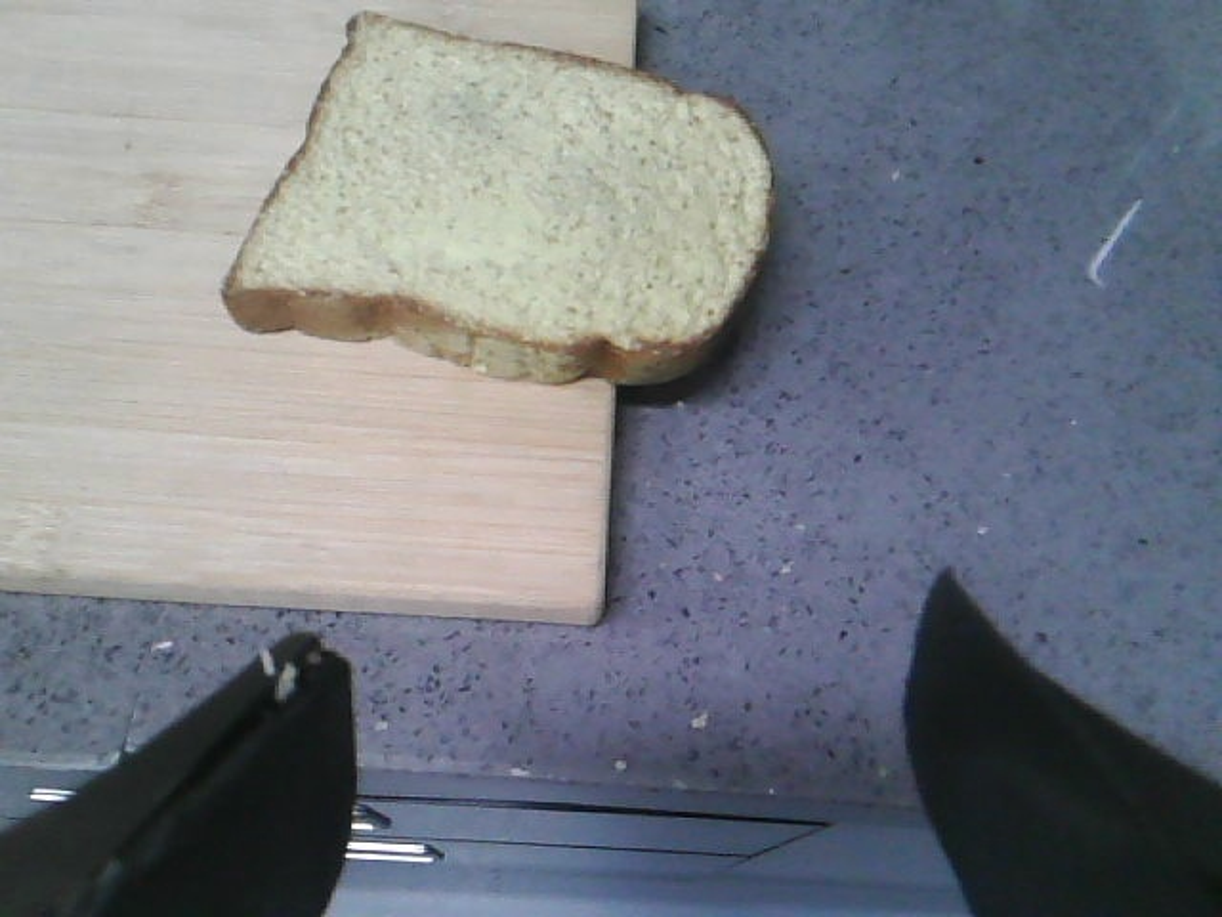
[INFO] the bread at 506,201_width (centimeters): 14.0
